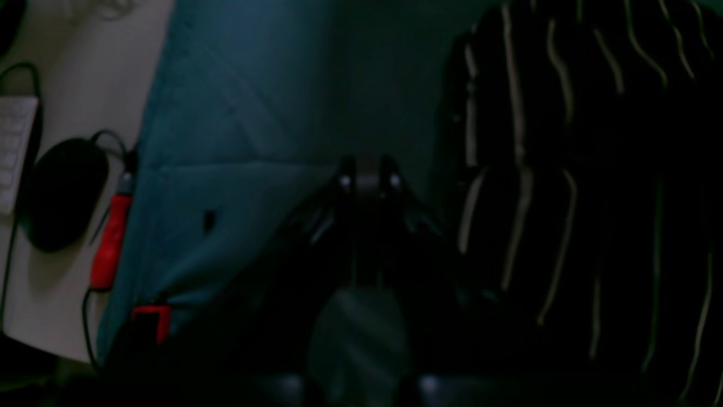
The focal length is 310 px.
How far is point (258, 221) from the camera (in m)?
0.24
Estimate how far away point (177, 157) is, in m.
0.27
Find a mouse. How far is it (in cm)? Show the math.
Position in the image: (62, 193)
Endpoints: (38, 248), (84, 138)
Apparent span = √((84 − 38)² + (248 − 138)²) = 119 px
Actual span ≈ 10.5 cm
Depth = focal length × actual span / apparent span = 310 × 10.5 / 119 = 27.4 cm
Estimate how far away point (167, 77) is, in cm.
29.5
